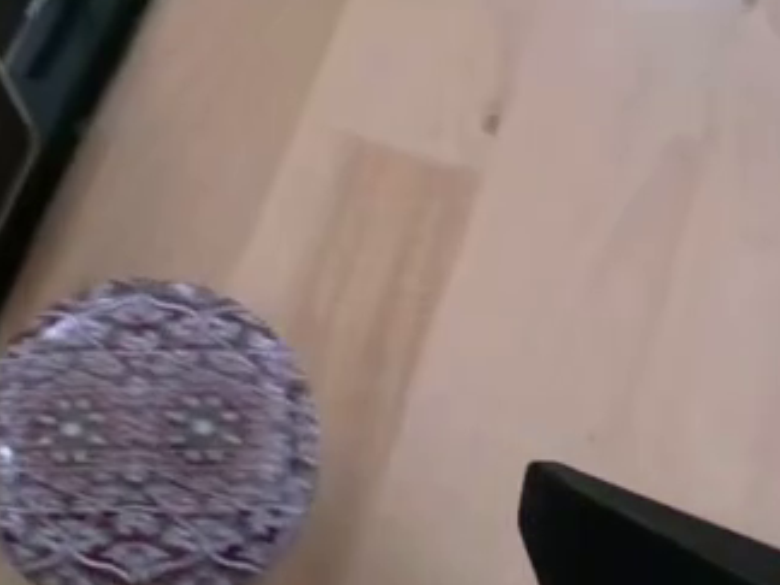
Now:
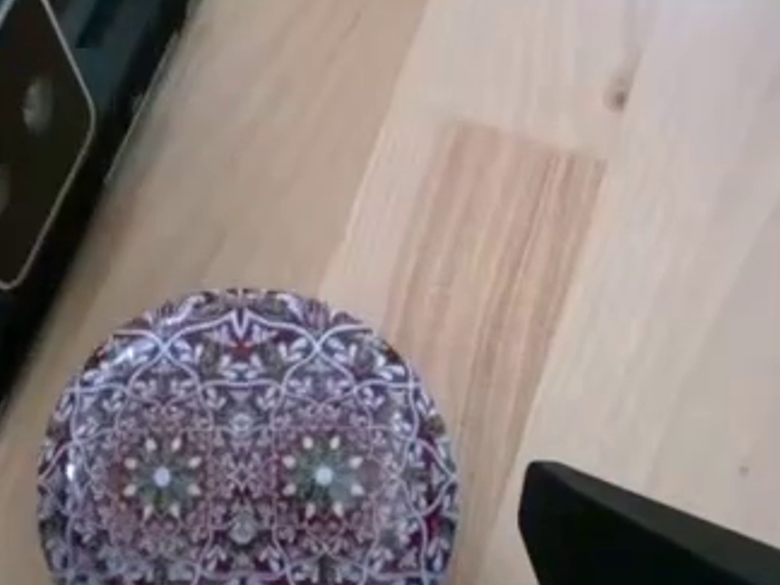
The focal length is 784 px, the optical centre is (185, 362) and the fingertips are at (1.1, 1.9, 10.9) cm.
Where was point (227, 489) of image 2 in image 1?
[124, 439]
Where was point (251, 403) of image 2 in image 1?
[146, 369]
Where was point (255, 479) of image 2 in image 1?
[148, 431]
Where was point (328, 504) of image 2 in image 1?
[207, 450]
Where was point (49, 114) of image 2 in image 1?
out of view
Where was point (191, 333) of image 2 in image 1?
[100, 313]
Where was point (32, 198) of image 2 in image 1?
out of view
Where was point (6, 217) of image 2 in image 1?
out of view
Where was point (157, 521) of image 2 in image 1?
[67, 465]
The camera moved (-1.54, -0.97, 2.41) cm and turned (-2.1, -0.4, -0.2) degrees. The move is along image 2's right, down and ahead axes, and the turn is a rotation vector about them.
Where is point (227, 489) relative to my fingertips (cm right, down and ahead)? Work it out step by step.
In image 1: (124, 439)
Lens distortion: small
With the camera's turn undone = (124, 439) rotated by (2.1, 0.4, 0.2) degrees = (129, 410)
Disparity in x = 129 - 227 = -98 px
Pixels from centre = 129 - 185 = -56 px
Depth = (focal length · move right - pixels from centre · move ahead) / disparity = (784 · (-1.54) - (-56) · 2.41) / (-98) = (-1207.36 - (-134.96)) / (-98) = -1072.4 / (-98) = 10.9 cm
Right of the camera = (x - centre x) · depth / focal length = (227 - 185) · 10.9 / 784 = 0.6 cm
Down from the camera = (y - centre y) · depth / focal length = (489 - 362) · 10.9 / 784 = 1.8 cm
Offset = (right, down, depth) - fingertips = (0.6, 1.8, 10.9) - (1.1, 1.9, 10.9) = (-0.5, -0.1, 0.0) cm
Between the fingers? yes
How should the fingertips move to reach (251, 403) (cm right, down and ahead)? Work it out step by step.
In image 1: (146, 369)
Lens distortion: small
With the camera's turn undone = (146, 369) rotated by (2.1, 0.4, 0.2) degrees = (151, 340)
Disparity in x = 151 - 251 = -100 px
Pixels from centre = 151 - 185 = -34 px
Depth = (focal length · move right - pixels from centre · move ahead) / disparity = (784 · (-1.54) - (-34) · 2.41) / (-100) = (-1207.36 - (-81.94)) / (-100) = -1125.42 / (-100) = 11.3 cm
Right of the camera = (x - centre x) · depth / focal length = (251 - 185) · 11.3 / 784 = 1.0 cm
Down from the camera = (y - centre y) · depth / focal length = (403 - 362) · 11.3 / 784 = 0.6 cm
Offset = (right, down, depth) - fingertips = (1.0, 0.6, 11.3) - (1.1, 1.9, 10.9) = (-0.1, -1.3, 0.4) cm
Between the fingers? maybe
